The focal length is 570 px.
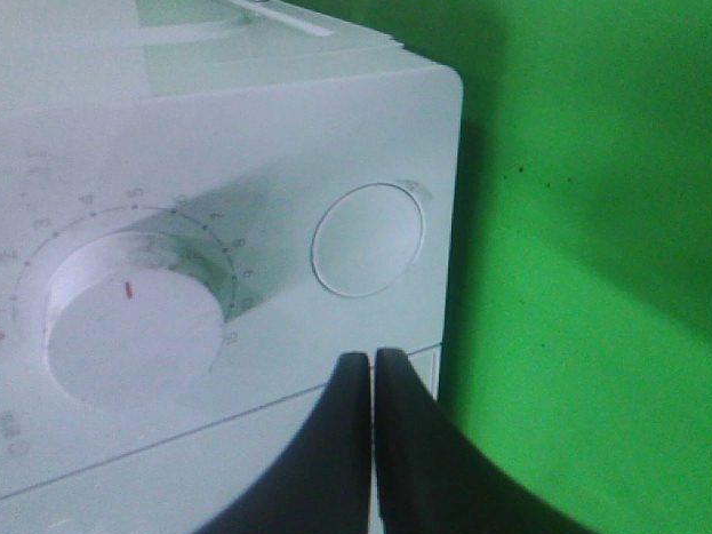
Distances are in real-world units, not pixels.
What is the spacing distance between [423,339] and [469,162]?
0.058 meters

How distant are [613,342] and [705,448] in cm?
3.0

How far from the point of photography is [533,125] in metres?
0.151

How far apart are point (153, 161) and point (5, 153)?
2.7 cm

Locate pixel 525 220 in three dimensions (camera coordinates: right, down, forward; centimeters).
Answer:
(4.8, -1.3, 16.2)

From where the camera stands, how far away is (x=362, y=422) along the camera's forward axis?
10.3 centimetres

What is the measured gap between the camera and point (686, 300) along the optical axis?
12.4cm

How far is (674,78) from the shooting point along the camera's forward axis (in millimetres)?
114

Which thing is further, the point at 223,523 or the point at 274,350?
the point at 274,350

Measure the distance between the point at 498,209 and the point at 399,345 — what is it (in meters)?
0.051

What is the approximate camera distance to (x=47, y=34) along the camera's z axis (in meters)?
0.163

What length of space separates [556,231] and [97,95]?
0.116m

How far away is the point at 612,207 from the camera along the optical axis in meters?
0.135

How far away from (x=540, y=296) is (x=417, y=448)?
9.4cm

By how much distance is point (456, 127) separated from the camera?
0.151 metres

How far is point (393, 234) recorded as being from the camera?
0.155 meters

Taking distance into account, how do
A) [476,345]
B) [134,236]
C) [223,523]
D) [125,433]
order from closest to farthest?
[223,523]
[134,236]
[125,433]
[476,345]

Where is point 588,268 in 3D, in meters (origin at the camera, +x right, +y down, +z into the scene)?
(0.059, 0.000, 0.147)

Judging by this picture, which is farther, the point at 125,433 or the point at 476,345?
the point at 476,345

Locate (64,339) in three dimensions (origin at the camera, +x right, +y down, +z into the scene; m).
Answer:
(-0.059, 0.014, 0.117)

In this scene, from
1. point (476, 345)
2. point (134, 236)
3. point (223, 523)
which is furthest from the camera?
point (476, 345)

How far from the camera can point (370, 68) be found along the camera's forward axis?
147mm

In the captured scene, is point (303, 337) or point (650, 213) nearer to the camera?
point (650, 213)
